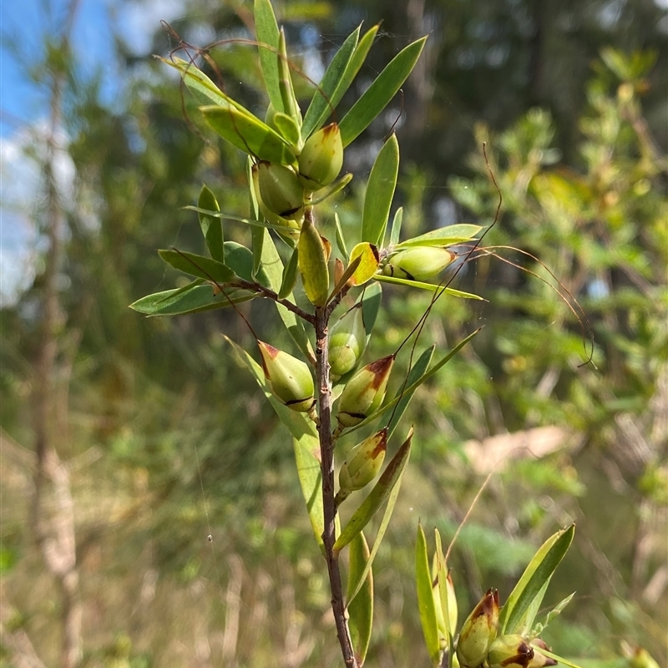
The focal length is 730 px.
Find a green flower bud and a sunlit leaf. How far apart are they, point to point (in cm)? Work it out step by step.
Green flower bud: pixel (364, 392), depth ~ 13.9 cm
Sunlit leaf: pixel (376, 495), depth ~ 13.9 cm
Offset in the image plane ~ 2.0 cm
Depth offset = 13.9 - 13.9 = 0.0 cm
Distance = sqrt(offset in the image plane**2 + depth offset**2) = sqrt(2.0**2 + 0.0**2) = 2.0 cm
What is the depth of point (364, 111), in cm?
13.9
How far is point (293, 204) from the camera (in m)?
0.13
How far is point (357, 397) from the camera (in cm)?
13.9
